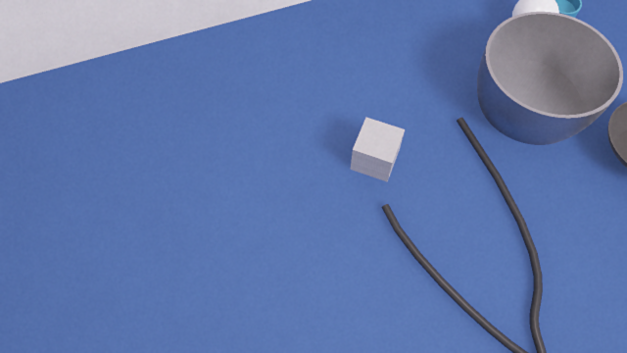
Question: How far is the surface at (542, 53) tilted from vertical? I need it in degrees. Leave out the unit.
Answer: 16

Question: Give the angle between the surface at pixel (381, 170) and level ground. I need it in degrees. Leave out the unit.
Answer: 90

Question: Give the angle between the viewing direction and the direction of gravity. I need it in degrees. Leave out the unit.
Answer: 27

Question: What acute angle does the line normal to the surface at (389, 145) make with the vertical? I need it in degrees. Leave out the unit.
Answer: 0

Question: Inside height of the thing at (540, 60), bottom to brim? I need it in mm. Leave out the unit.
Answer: 55

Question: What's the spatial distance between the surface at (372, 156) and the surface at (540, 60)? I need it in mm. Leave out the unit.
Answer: 216

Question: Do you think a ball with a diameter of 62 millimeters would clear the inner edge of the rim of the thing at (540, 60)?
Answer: yes

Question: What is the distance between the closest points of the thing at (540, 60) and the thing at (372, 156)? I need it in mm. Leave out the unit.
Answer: 82

